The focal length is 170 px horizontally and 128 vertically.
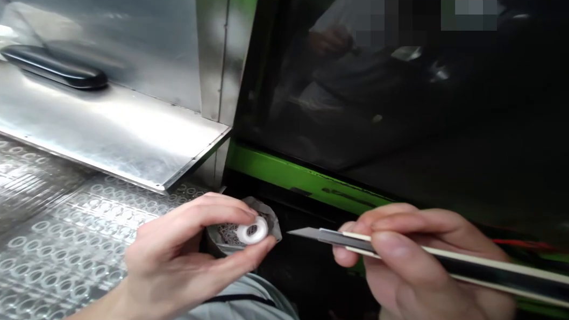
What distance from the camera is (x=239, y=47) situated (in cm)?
15.7

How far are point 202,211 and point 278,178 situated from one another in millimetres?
534

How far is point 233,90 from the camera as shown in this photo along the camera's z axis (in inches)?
7.87

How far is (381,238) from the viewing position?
104 mm

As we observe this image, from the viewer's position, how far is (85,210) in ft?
1.252

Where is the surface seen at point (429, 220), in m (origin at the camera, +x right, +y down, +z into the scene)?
(0.083, 0.046, 0.108)

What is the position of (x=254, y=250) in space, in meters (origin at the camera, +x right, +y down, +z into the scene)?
(-0.024, 0.091, 0.125)

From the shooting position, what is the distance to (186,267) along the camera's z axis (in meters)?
0.100

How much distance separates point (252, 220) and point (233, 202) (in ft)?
0.082

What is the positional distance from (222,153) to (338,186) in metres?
0.415

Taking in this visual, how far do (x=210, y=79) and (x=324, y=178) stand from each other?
1.558ft

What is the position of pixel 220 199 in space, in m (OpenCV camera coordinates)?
(-0.052, 0.042, 0.131)

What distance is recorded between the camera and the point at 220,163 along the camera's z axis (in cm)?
37.4

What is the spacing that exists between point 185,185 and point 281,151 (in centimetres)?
34.3

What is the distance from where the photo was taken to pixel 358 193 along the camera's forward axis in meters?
0.588

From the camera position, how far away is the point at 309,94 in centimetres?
69.4

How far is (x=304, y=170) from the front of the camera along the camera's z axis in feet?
1.794

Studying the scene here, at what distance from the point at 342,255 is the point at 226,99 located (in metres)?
0.240
